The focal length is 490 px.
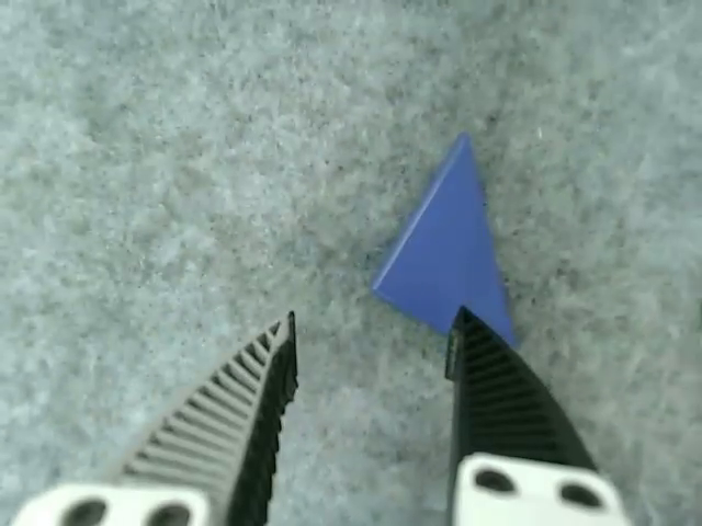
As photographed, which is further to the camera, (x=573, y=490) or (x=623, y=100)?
(x=623, y=100)

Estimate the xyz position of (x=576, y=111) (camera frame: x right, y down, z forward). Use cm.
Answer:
(6.4, -4.3, 14.1)

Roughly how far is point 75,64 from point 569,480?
144 millimetres

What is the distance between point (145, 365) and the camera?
0.445 ft

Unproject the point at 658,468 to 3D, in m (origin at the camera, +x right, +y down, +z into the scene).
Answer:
(0.094, 0.062, 0.151)

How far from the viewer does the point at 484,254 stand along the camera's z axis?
0.435ft

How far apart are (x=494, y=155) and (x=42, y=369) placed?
13.7cm

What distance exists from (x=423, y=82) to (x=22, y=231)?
114 mm

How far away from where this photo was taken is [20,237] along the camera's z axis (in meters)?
0.130

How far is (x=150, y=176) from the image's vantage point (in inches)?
5.23

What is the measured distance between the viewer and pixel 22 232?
0.130 metres

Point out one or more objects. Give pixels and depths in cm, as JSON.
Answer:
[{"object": "dark blue triangle", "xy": [449, 247], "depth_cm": 13.2}]

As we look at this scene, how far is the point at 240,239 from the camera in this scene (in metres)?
0.136

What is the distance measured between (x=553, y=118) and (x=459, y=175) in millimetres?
35

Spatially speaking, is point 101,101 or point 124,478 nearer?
point 124,478

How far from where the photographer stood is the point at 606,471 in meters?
0.150

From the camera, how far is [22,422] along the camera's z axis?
5.31 inches
